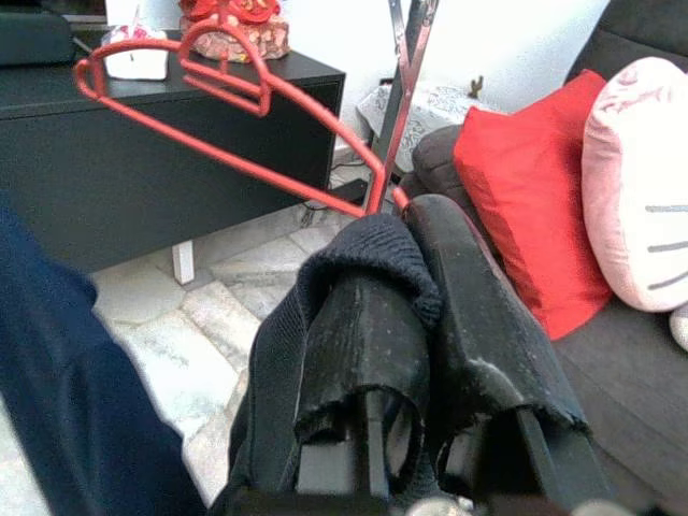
- i need the depth for the surface at <644, 434>
(Unit: mm) Answer in JSON.
- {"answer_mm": 642}
- i need the depth for the surface at <248, 22>
(Unit: mm) Answer in JSON.
- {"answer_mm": 952}
- i need the depth for the surface at <176, 294>
(Unit: mm) Answer in JSON.
- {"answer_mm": 1128}
- i need the depth for the surface at <317, 238>
(Unit: mm) Answer in JSON.
- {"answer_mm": 1412}
- i need the depth for the surface at <567, 235>
(Unit: mm) Answer in JSON.
- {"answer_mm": 651}
- i need the depth for the surface at <464, 152>
(Unit: mm) Answer in JSON.
- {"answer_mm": 662}
